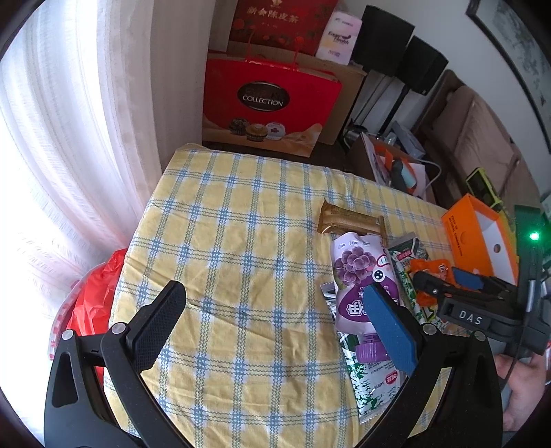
How far is the spot at pixel (204, 70) from me, looking through this camera? (in cm) Answer in JSON.
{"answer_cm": 26.8}
Tell me the distance from the viewpoint to the spot at pixel (357, 259). (in cm) Answer in JSON.
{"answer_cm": 17.6}
Depth estimate for the spot at pixel (238, 326), please. (in cm) Answer in JSON.
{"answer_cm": 15.0}
